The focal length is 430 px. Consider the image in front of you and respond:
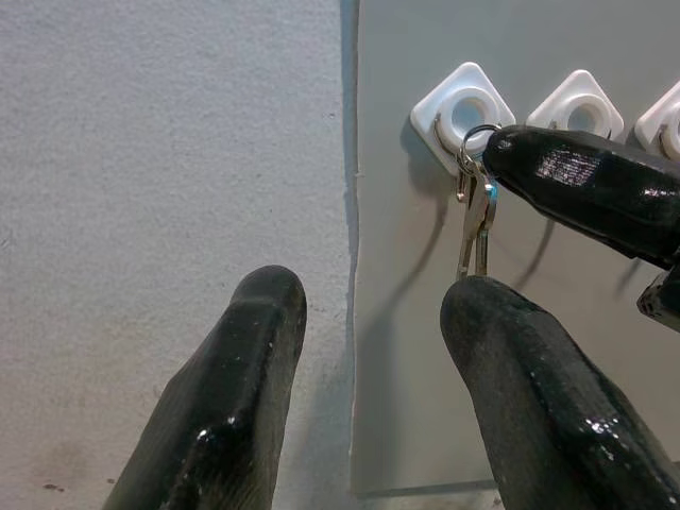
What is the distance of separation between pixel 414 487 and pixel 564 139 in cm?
20.0

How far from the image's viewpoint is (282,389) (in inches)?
3.07

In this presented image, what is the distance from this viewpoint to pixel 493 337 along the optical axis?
0.255 ft

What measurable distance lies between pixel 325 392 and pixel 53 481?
0.138 meters

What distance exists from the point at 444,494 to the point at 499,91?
22.1cm

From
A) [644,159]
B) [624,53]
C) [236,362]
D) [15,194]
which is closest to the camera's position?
[236,362]

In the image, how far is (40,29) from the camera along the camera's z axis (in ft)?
0.559

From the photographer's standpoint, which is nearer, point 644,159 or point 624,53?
point 644,159

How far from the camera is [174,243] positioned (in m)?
0.197

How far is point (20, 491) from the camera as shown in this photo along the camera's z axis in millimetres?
207

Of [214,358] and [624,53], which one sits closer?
[214,358]

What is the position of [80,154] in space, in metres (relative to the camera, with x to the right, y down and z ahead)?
(-0.112, -0.043, 0.183)

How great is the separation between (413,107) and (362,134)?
0.026 m

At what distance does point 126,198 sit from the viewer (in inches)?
7.47

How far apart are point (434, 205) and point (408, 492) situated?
162 mm

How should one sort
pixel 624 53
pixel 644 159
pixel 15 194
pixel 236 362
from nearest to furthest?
pixel 236 362
pixel 644 159
pixel 15 194
pixel 624 53

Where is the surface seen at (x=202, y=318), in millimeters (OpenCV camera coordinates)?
(-67, 31, 206)

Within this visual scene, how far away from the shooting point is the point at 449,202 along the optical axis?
0.213 meters

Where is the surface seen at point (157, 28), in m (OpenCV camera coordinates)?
(-0.077, -0.094, 0.178)

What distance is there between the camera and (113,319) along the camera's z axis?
0.654 ft

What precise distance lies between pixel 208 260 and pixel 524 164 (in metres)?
0.141

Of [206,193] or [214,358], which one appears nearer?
[214,358]

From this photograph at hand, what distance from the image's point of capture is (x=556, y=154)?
14.7 cm
